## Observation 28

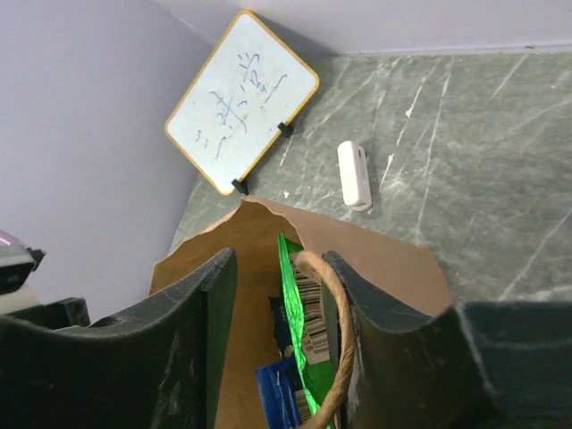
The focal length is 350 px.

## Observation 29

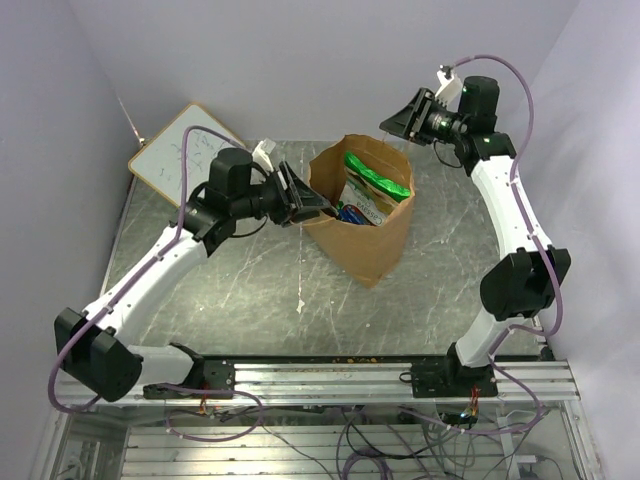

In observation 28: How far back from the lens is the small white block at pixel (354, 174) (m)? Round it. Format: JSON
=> {"result_m": 0.51}
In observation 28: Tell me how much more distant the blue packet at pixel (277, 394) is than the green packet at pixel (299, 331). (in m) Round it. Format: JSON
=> {"result_m": 0.08}
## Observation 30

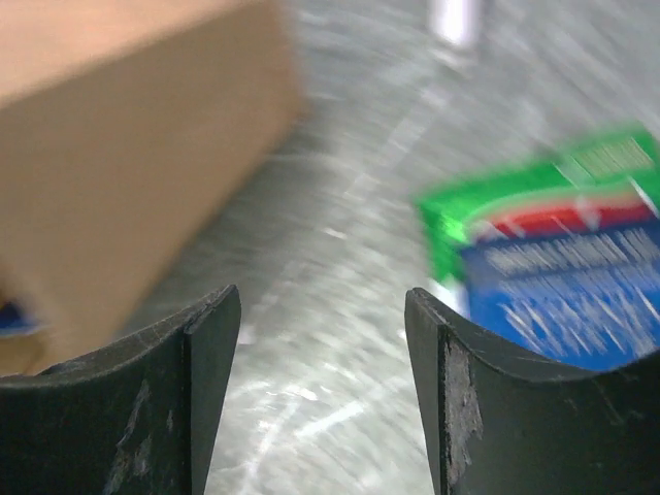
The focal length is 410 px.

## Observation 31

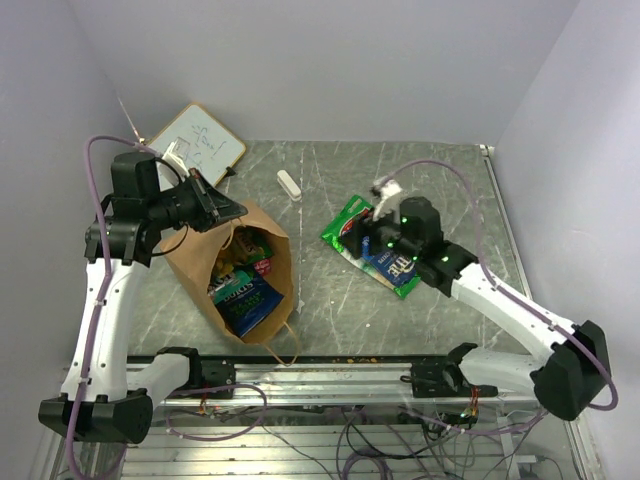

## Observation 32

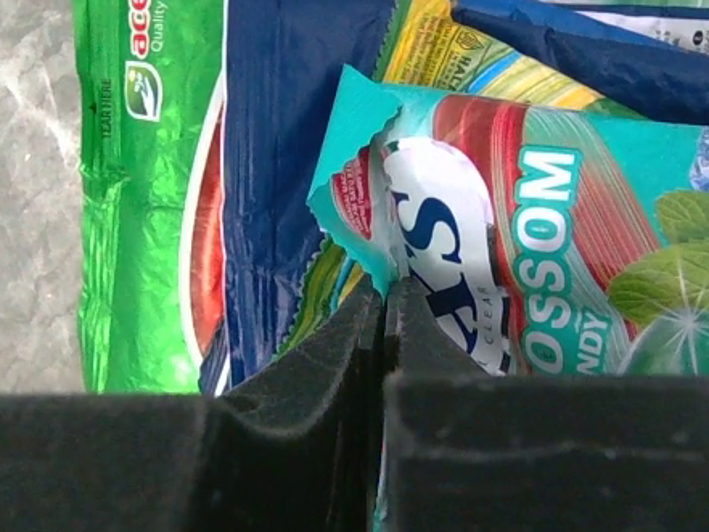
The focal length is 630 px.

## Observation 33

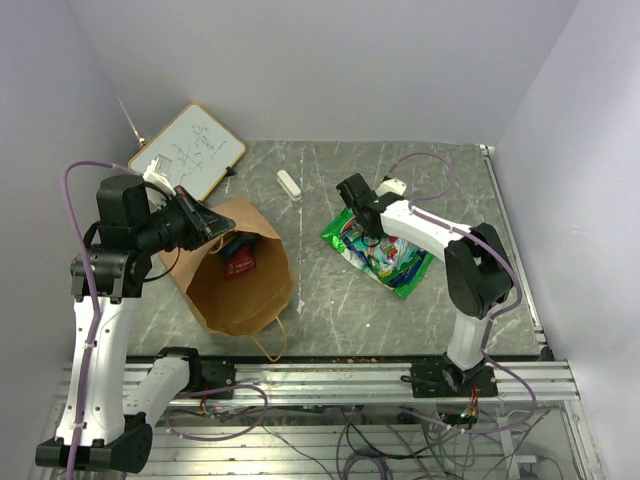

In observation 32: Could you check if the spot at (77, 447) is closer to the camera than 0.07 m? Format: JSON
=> {"result": true}
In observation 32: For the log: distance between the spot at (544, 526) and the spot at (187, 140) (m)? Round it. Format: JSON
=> {"result_m": 0.16}
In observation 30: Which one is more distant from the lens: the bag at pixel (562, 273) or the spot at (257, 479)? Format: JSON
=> {"result": "spot at (257, 479)"}
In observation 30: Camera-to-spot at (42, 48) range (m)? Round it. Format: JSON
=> {"result_m": 0.19}
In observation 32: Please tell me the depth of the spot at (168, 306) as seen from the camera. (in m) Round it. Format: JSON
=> {"result_m": 0.19}
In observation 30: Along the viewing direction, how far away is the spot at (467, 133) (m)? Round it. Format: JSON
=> {"result_m": 0.37}
